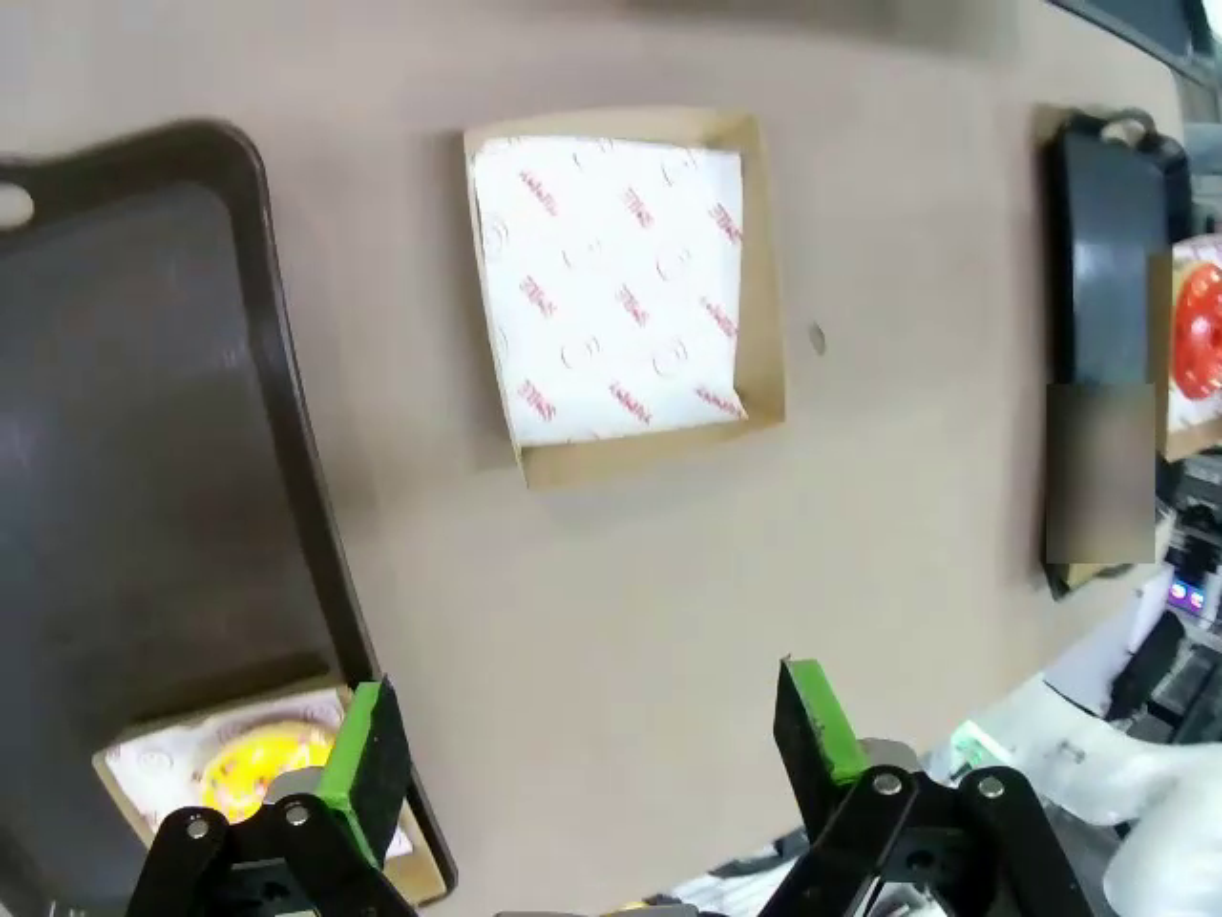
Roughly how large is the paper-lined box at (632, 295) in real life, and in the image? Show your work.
True span ~ 15.3 cm
Endpoints: (606, 109), (656, 459)
Span in pixels = sqrt((656 - 606)**2 + (459 - 109)**2) = 354 px
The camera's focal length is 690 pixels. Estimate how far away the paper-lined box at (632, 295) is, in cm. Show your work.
Depth = focal length * true span / span in pixels = 690 * 15.3 / 354 = 29.8 cm
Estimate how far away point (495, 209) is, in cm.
26.5
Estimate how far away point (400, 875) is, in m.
0.305
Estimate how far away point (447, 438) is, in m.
0.288
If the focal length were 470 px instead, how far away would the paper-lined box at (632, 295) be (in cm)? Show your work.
Depth = focal length * true span / span in pixels = 470 * 15.3 / 354 = 20.3 cm
